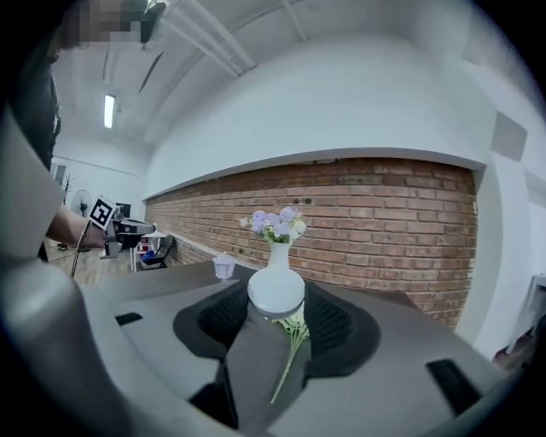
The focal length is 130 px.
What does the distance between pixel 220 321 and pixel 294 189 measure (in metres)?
0.745

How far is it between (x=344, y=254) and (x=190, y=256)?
145.6 cm

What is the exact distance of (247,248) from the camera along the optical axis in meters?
0.875

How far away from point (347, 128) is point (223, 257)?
0.772 meters

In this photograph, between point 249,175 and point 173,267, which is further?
point 249,175

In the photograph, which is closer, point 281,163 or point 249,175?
point 281,163

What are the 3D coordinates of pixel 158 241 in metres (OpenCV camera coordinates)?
(-1.783, 0.348, 1.540)

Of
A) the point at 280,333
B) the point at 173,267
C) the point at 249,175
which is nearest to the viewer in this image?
the point at 280,333

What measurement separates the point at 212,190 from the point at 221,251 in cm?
56.8

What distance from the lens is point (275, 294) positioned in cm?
9.3

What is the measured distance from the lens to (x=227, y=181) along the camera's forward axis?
3.415ft

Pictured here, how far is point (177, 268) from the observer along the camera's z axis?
0.615m

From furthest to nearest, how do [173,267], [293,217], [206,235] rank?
[206,235] → [173,267] → [293,217]

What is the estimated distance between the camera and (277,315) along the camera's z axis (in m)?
0.085

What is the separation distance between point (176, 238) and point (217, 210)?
97.1 centimetres

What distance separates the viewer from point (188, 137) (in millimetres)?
1303

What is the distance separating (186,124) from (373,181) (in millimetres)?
2420

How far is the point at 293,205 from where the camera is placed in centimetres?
74.9

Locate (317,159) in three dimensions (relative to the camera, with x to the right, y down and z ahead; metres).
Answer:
(0.227, -0.325, 0.644)

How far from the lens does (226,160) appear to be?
87.0 cm

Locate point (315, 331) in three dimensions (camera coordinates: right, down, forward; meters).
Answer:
(0.028, 0.079, 0.071)

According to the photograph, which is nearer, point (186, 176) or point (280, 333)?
point (280, 333)

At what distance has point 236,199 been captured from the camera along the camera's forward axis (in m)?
0.968
